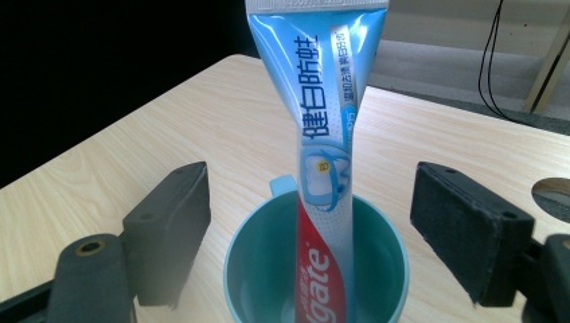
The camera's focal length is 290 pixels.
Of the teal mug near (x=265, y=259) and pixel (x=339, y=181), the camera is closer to pixel (x=339, y=181).
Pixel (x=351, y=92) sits 11.6 cm from the camera.
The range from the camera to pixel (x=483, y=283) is 6.8 cm.
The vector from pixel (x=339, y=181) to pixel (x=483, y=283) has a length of 5.9 cm.
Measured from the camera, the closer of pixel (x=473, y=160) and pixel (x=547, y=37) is pixel (x=473, y=160).
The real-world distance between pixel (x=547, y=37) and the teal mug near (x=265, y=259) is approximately 134.6 cm.
